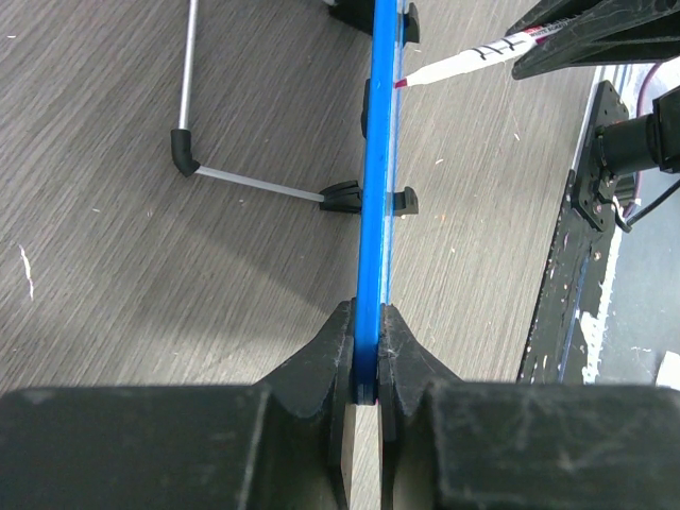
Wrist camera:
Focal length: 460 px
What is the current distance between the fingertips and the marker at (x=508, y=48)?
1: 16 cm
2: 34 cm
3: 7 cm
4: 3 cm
1
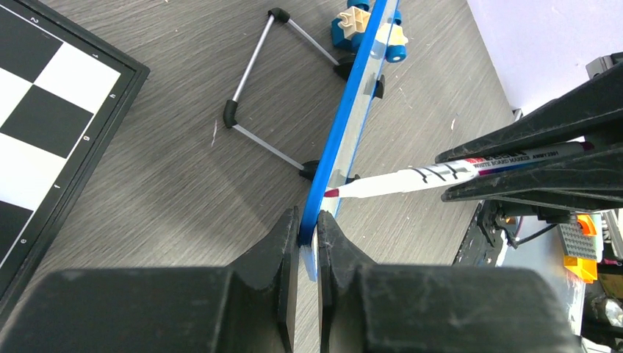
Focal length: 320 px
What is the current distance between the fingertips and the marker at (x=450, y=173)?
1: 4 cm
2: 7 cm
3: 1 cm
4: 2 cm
2
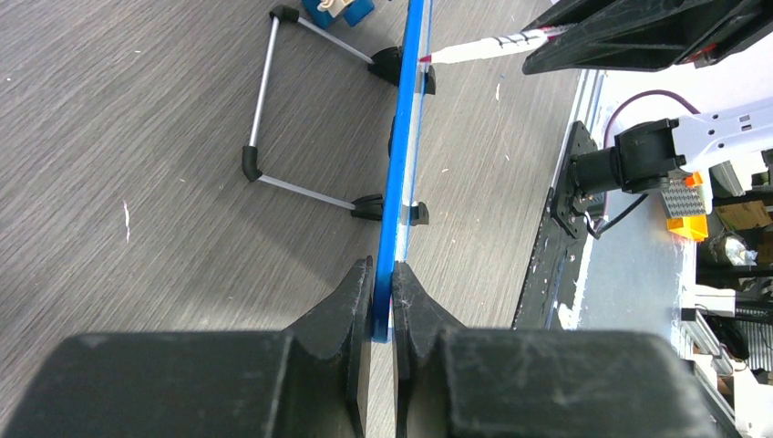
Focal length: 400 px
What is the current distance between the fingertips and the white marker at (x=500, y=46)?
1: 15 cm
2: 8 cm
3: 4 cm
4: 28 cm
1
